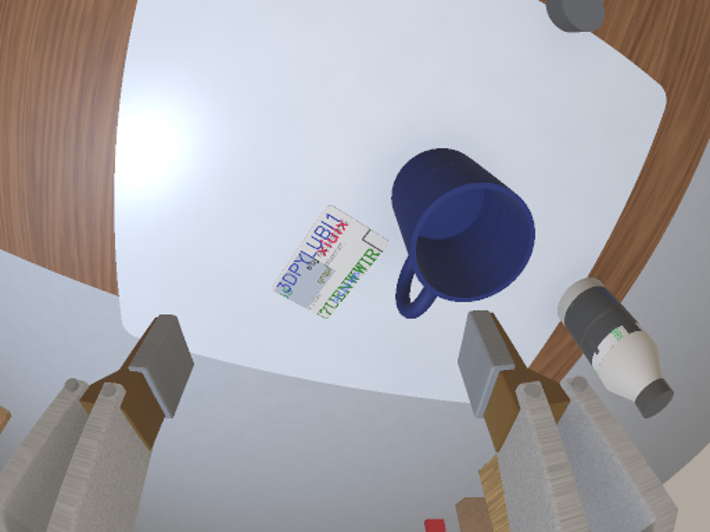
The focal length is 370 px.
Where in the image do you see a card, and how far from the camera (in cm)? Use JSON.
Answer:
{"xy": [329, 262], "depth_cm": 27.6}

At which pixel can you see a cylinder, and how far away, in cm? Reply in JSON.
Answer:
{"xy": [576, 14], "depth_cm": 16.7}

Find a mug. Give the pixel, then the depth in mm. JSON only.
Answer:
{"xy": [459, 232], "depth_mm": 263}

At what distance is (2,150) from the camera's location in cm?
21.0

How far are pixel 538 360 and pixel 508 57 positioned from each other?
11.46 inches

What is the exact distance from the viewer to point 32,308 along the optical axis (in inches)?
44.64

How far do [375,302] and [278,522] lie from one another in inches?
100.87

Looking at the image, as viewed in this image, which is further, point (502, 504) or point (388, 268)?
point (502, 504)

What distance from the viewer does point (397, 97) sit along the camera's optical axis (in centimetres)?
21.8

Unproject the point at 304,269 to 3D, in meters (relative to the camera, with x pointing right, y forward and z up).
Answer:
(-0.039, 0.279, -0.003)

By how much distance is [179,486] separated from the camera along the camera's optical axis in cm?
183.5

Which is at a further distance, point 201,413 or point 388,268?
point 201,413

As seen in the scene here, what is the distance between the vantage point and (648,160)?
0.777ft

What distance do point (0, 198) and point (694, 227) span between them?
1.894 metres

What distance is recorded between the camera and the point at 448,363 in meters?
0.336

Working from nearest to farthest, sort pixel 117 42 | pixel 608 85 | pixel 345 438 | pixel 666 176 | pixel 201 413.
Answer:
pixel 117 42, pixel 608 85, pixel 666 176, pixel 201 413, pixel 345 438

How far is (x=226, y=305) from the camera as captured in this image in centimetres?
29.5

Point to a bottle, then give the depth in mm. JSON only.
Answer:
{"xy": [615, 345], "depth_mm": 227}

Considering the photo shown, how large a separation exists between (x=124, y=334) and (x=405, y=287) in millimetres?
1341

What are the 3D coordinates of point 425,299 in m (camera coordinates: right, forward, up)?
(0.041, 0.211, -0.020)

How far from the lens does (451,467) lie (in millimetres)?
1713
